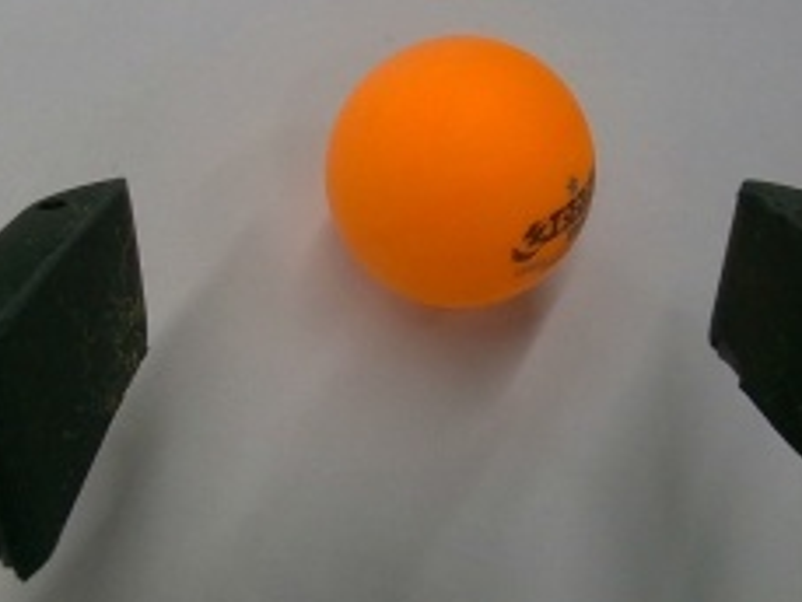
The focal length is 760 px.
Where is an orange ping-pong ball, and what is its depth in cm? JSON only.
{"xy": [464, 173], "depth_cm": 9.7}
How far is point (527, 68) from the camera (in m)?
0.103
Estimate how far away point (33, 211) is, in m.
0.091
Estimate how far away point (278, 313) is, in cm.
12.3
